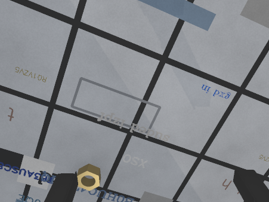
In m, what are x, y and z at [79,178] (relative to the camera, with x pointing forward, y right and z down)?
(0.172, -0.040, 0.056)

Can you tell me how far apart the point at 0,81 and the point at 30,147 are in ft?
0.168

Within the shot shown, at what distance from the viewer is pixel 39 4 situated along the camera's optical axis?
13.3 centimetres

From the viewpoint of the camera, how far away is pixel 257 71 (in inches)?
5.91

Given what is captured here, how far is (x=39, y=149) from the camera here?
6.75 inches

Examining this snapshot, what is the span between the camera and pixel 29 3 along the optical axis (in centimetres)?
13.3

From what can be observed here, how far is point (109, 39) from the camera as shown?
141 mm

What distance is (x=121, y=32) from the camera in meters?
0.140

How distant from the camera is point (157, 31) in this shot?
14.0cm

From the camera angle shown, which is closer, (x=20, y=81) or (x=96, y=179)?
(x=20, y=81)

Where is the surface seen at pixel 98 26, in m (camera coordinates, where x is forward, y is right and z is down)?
(0.138, -0.021, -0.044)

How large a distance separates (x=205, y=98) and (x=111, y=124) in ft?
0.218

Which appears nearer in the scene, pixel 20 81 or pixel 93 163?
pixel 20 81

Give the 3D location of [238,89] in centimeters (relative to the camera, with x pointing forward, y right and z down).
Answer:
(15.5, 6.9, -0.7)

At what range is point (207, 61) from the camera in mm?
147

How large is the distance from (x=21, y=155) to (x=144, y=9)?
0.134m

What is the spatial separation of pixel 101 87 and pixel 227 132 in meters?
0.095

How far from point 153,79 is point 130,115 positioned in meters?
0.029

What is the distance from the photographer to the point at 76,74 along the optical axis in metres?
0.150

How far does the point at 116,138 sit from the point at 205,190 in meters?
0.085
